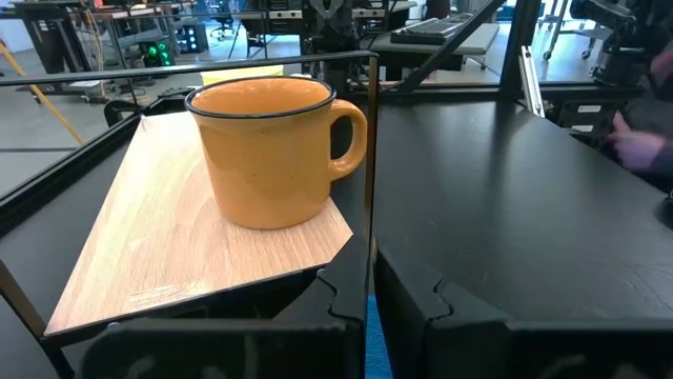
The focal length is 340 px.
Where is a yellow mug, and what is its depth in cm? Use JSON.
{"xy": [265, 116], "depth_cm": 22.6}
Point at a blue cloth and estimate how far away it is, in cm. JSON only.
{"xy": [376, 363], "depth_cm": 20.2}
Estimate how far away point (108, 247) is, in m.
0.255
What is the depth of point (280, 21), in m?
1.034
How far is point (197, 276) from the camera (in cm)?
23.0
